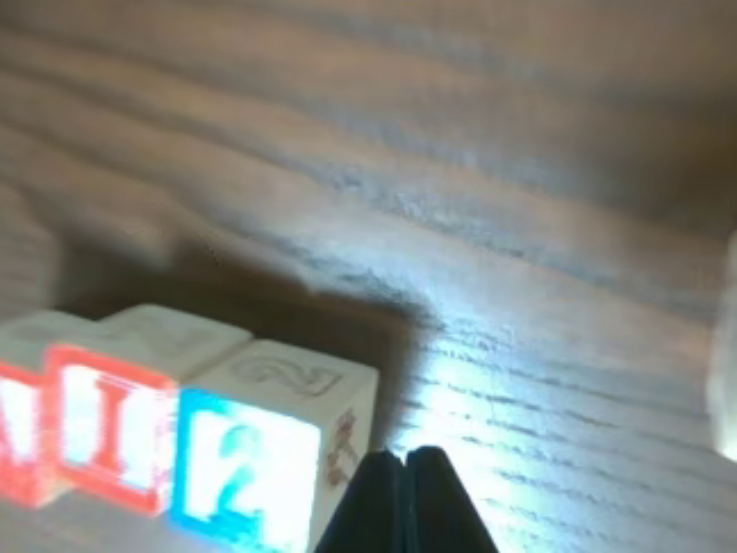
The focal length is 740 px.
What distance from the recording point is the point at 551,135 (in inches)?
5.22

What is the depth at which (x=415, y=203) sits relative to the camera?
5.70 inches

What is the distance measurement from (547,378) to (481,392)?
14mm

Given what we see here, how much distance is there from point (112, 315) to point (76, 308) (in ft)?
0.04

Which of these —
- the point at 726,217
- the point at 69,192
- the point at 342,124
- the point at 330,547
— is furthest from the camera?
the point at 69,192

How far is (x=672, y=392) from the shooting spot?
13.5 cm

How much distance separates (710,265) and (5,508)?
189 millimetres

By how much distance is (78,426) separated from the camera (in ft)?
0.49

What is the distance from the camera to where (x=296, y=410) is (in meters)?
0.13

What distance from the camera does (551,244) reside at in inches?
5.39

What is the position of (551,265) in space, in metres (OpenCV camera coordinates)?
(0.035, -0.002, 0.138)

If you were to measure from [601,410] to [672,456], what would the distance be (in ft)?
0.05

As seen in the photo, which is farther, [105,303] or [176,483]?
[105,303]

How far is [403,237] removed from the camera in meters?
0.15

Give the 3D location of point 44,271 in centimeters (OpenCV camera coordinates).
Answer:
(-7.9, -0.1, 18.4)

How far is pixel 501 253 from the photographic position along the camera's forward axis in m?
0.14

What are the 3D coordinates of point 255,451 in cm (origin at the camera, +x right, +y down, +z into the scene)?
(-2.0, 3.1, 13.4)

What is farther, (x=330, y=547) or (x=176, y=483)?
(x=176, y=483)

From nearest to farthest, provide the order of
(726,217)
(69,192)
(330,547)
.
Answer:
(330,547), (726,217), (69,192)

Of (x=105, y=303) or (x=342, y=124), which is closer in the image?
(x=342, y=124)

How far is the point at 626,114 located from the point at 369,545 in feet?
0.29

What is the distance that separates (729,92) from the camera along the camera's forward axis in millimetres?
120

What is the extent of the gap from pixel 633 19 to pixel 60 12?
0.407ft
